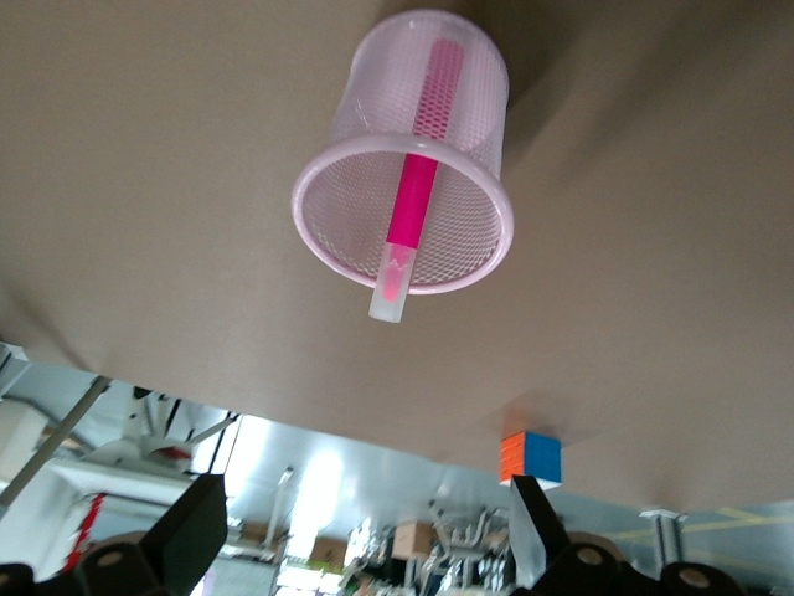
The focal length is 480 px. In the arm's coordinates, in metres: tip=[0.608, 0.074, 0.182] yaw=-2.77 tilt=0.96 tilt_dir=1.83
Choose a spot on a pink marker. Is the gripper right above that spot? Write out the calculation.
Pink marker: at (444, 62)
Spot straight below the gripper: (404, 281)
Error right in the picture ≈ 0.008 m
Error up in the picture ≈ 0.067 m
Picture right, in the arm's axes = (cos(yaw), sin(yaw)) = (cos(-2.77), sin(-2.77)) = (-0.932, -0.363)
Picture up, in the arm's axes = (-sin(yaw), cos(yaw)) = (0.363, -0.932)
Move = error right · picture right + error up · picture up = 0.008 · (-0.932, -0.363) + 0.067 · (0.363, -0.932) = (0.017, -0.065) m
New position = tip + move = (0.608, 0.074) + (0.017, -0.065) = (0.625, 0.009) m
Distance to move = √(0.017² + (-0.065)²) = 0.067 m
Lined up (within 0.02 m)? 0.067 ≥ 0.02, so no
